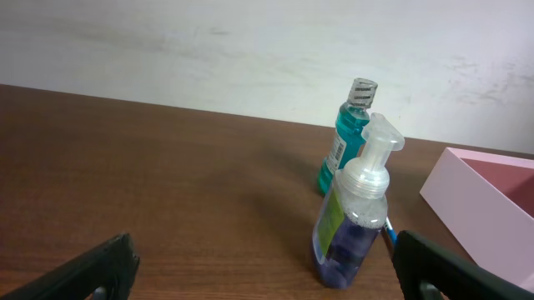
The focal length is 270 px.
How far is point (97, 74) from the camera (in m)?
0.557
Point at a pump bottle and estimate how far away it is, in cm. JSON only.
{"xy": [355, 212], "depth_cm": 23.9}
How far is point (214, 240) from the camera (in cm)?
30.8
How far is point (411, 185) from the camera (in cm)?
48.7
